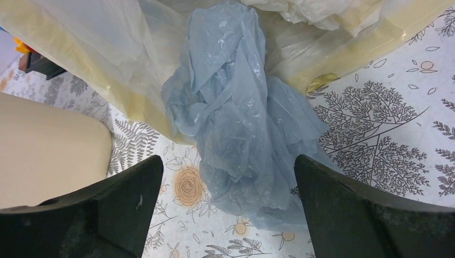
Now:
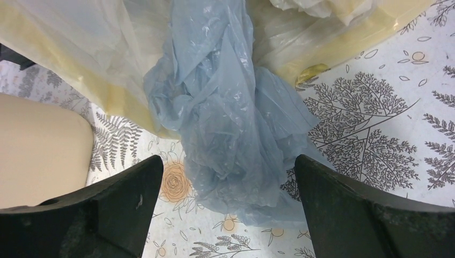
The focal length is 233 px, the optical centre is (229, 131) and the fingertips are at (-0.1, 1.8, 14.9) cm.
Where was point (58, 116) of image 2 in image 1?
[79, 123]
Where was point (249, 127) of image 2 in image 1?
[261, 133]
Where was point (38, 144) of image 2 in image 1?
[62, 148]
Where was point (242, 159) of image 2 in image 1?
[254, 163]
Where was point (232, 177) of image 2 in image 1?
[245, 180]
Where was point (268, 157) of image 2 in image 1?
[279, 162]
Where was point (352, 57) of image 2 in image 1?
[361, 66]
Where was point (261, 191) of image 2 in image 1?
[272, 194]
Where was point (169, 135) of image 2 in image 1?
[185, 141]
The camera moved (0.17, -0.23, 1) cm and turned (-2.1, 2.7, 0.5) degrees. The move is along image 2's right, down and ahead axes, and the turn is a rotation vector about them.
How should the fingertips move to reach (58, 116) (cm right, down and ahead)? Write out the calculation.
Match in image 1: (79, 123)
Lens distortion: small
With the camera's turn undone = (79, 123) rotated by (2.1, -2.7, -0.5) degrees = (63, 115)
Shift in x = 63 - 58 = 5 px, too small to triangulate
Estimated depth ≈ 28.6 cm
Right of the camera ≈ -21.4 cm
Down from the camera ≈ -1.8 cm
From the fingertips = (right, down, depth) - fingertips = (-21.4, -1.8, 28.6) - (-0.1, 1.8, 14.9) = (-21.3, -3.6, 13.7) cm
Between the fingers? no
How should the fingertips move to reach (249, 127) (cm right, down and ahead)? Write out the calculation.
Match in image 1: (261, 133)
Lens distortion: small
With the camera's turn undone = (261, 133) rotated by (2.1, -2.7, -0.5) degrees = (250, 124)
Shift in y = 124 - 127 = -3 px, too small to triangulate
Estimated depth ≈ 14.1 cm
Right of the camera = (x - centre x) × depth / focal length = (249 - 229) × 14.1 / 233 = 1.2 cm
Down from the camera = (y - centre y) × depth / focal length = (127 - 131) × 14.1 / 233 = -0.2 cm
From the fingertips = (right, down, depth) - fingertips = (1.2, -0.2, 14.1) - (-0.1, 1.8, 14.9) = (1.3, -2.0, -0.8) cm
Between the fingers? no
